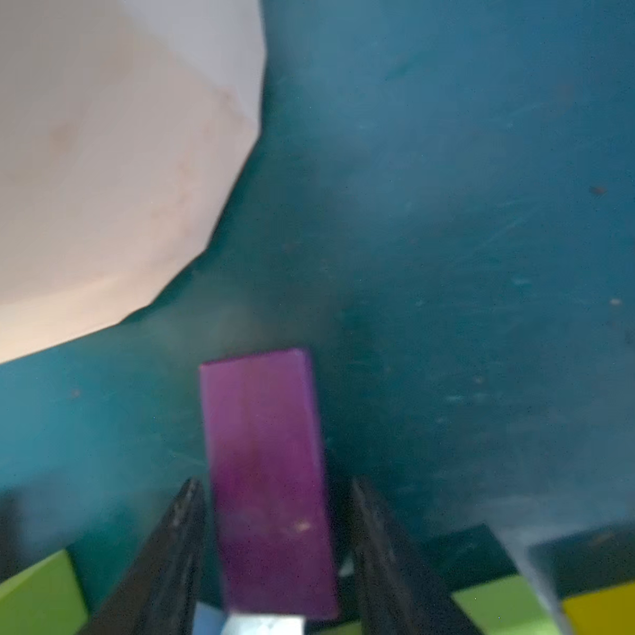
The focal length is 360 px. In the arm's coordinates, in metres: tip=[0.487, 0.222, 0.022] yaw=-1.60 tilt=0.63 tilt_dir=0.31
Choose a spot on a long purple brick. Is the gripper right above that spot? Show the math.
Long purple brick: pixel (262, 440)
Spot straight below the gripper: (271, 502)
Gap right in the image ≈ 0.001 m
Gap up in the image ≈ 0.017 m
Image right, in the arm's axes = (cos(yaw), sin(yaw)) = (cos(-1.60), sin(-1.60)) = (-0.029, -1.000)
Image up, in the arm's axes = (-sin(yaw), cos(yaw)) = (1.000, -0.029)
Move = gap right × image right + gap up × image up = 0.001 × (-0.029, -1.000) + 0.017 × (1.000, -0.029) = (0.017, -0.001) m
New position = tip + move = (0.487, 0.222) + (0.017, -0.001) = (0.504, 0.221) m
Distance to move = √(0.017² + (-0.001)²) = 0.017 m
Lined up (within 0.02 m)? 0.017 < 0.02, so yes
